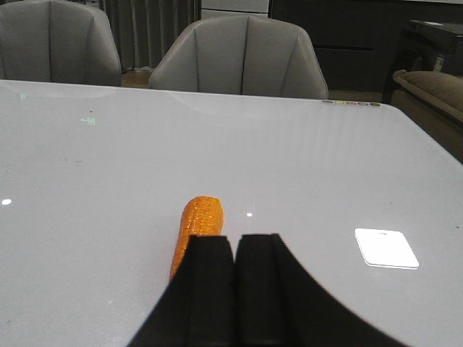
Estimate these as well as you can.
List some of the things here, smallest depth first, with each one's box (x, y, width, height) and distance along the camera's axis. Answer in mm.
- orange carrot: [169, 196, 55, 84], 356 mm
- gray chair: [150, 15, 178, 84], 1028 mm
- gray chair: [0, 0, 121, 86], 1132 mm
- brown cushion: [394, 70, 69, 53], 1349 mm

